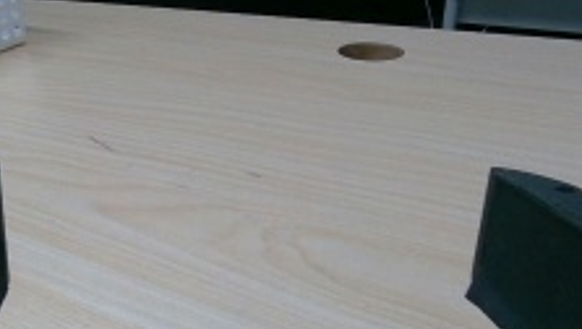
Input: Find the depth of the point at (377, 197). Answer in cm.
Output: approximately 26.0 centimeters
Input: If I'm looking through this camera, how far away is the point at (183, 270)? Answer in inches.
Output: approximately 8.2 inches
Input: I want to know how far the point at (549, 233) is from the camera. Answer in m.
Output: approximately 0.089 meters
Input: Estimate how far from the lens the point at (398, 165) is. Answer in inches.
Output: approximately 11.3 inches
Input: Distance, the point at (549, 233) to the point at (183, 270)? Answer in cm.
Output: approximately 14.5 centimeters
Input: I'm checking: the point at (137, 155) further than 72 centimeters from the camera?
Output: nope
